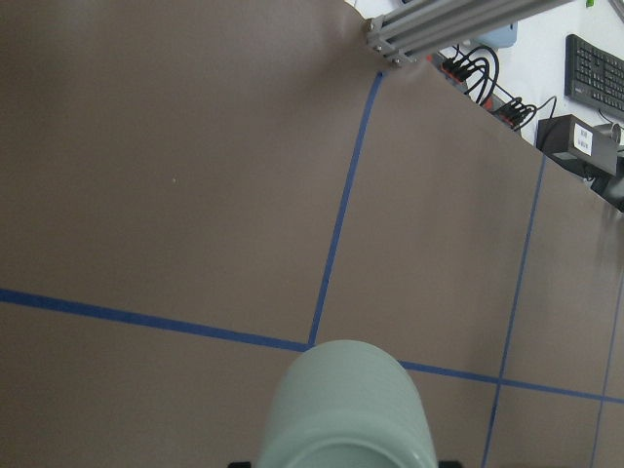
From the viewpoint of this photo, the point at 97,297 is 15 inches away.
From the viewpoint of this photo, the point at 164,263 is 16 inches away.
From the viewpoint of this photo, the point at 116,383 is 16 inches away.
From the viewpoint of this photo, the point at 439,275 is 25 inches away.
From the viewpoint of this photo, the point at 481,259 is 27 inches away.
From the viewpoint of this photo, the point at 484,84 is 31 inches away.
